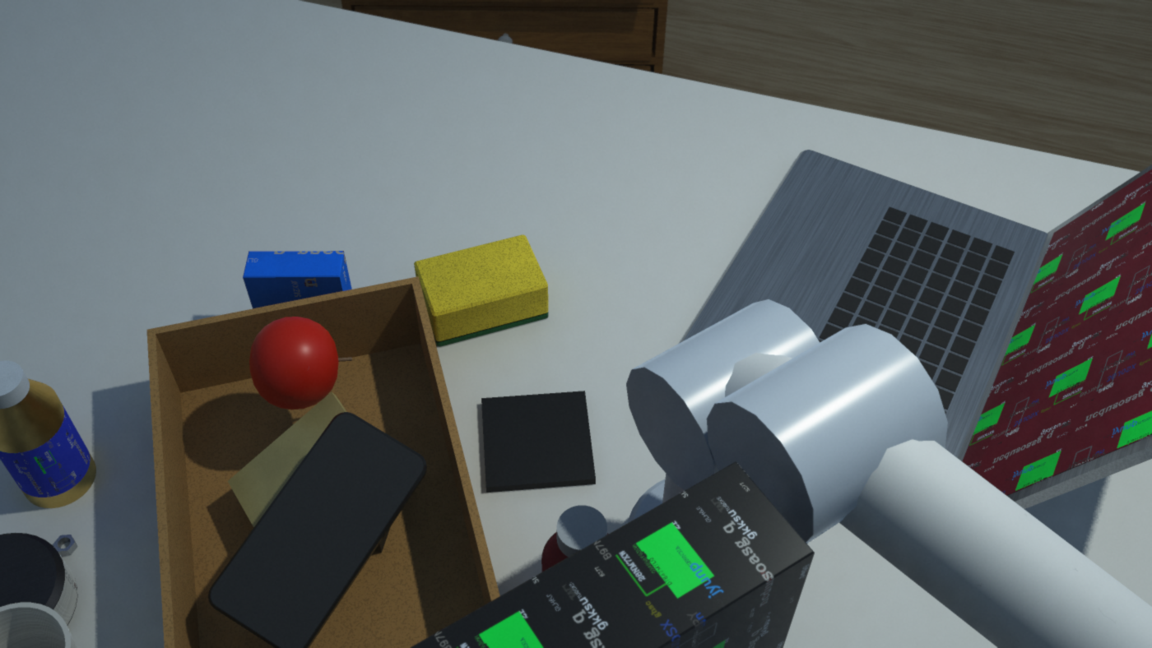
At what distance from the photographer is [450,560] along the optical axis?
817 mm

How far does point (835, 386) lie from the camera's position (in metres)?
0.570

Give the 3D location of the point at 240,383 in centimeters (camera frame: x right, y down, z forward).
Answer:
(-26.1, 4.6, 91.4)

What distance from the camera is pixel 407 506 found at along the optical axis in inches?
33.26

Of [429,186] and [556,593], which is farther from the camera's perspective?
[429,186]

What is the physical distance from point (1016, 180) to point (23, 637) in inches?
34.58

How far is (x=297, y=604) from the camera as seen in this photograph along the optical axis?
2.393 ft

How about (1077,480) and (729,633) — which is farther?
(1077,480)

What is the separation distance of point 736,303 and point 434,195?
0.958ft

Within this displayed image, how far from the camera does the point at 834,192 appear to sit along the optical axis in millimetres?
1041

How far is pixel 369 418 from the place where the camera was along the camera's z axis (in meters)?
0.893

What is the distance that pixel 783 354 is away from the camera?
64.4 centimetres

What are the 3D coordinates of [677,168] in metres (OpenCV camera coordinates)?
(0.093, -0.142, 1.077)

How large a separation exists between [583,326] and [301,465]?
0.925 feet

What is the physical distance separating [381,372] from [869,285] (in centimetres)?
40.4

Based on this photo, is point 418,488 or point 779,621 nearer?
point 779,621

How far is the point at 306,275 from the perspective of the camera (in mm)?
878
